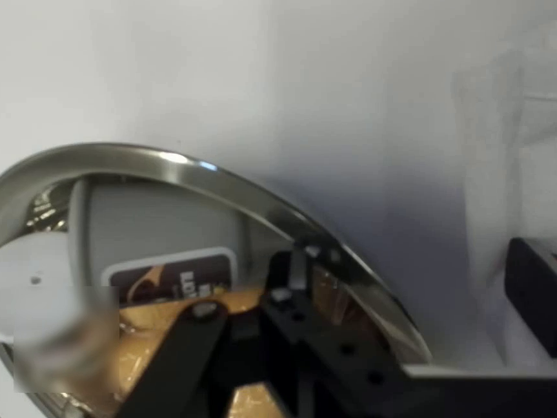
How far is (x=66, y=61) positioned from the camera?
0.679ft

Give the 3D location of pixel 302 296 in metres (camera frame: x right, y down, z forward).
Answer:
(0.006, 0.023, 0.122)

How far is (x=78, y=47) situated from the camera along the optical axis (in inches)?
7.92

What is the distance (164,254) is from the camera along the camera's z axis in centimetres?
15.5

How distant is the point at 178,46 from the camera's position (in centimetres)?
18.3

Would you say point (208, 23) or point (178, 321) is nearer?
point (178, 321)

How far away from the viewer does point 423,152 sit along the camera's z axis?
6.53 inches

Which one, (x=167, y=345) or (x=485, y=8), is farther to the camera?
(x=485, y=8)

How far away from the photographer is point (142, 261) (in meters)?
0.154

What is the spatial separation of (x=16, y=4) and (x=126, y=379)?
165 mm

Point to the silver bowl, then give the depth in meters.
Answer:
(102, 159), 0.153 meters

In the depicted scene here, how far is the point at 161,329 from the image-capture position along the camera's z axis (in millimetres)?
201

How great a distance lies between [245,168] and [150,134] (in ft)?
0.147

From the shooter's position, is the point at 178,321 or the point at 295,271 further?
the point at 295,271

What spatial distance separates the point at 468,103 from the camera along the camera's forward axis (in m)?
0.147

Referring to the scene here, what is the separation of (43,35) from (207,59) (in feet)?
0.247

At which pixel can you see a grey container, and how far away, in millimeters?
[166, 221], 158 millimeters

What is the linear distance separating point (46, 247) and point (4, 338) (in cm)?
3.6

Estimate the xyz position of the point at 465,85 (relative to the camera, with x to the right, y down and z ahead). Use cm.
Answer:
(6.0, -3.9, 14.7)
